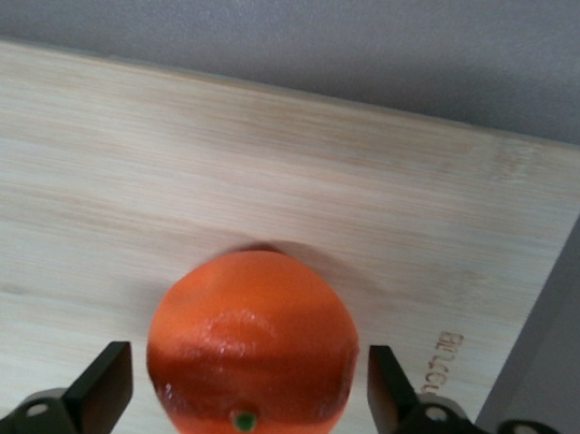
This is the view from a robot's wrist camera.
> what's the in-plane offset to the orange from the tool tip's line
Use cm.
Right by 0.3 centimetres / up by 2.4 centimetres.
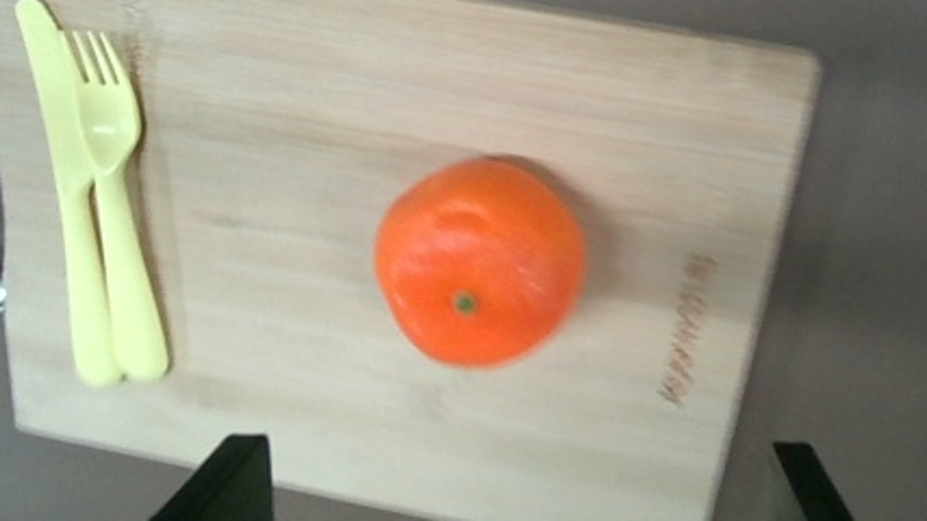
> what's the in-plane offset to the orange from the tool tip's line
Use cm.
Left by 2.2 centimetres / up by 2.5 centimetres.
